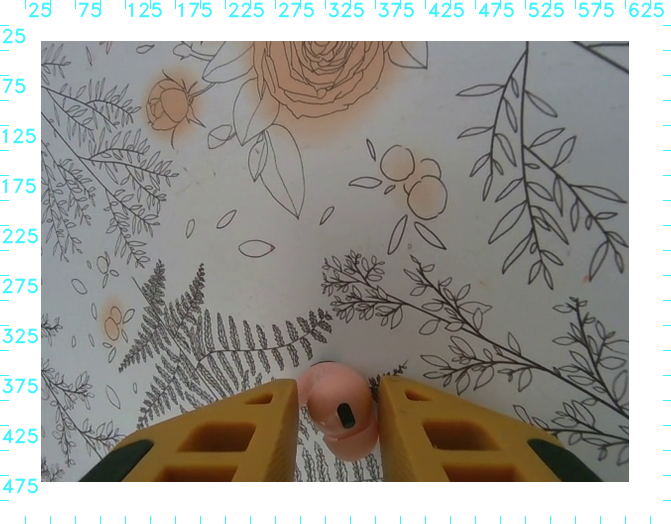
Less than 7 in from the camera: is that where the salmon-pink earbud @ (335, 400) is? Yes.
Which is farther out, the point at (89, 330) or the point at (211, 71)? Comparing the point at (211, 71) and the point at (89, 330), the more distant object is the point at (89, 330).
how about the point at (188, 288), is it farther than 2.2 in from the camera Yes.
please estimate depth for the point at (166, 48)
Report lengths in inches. The point at (166, 48) is at a depth of 4.7 in.
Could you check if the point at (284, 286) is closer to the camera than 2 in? No.
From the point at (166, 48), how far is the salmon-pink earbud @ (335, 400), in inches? The segment joining the point at (166, 48) and the salmon-pink earbud @ (335, 400) has a length of 4.6 in.
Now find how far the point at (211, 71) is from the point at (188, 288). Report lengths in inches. The point at (188, 288) and the point at (211, 71) are 2.6 in apart.
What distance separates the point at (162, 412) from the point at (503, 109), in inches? A straight line from the point at (162, 412) to the point at (503, 109) would be 5.5 in long.
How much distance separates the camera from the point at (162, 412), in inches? The point at (162, 412) sits 5.4 in from the camera.
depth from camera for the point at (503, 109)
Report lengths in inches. The estimated depth of the point at (503, 109) from the camera is 3.1 in.
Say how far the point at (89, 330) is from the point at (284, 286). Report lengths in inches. The real-world distance between the point at (89, 330) and the point at (284, 286) is approximately 3.8 in.
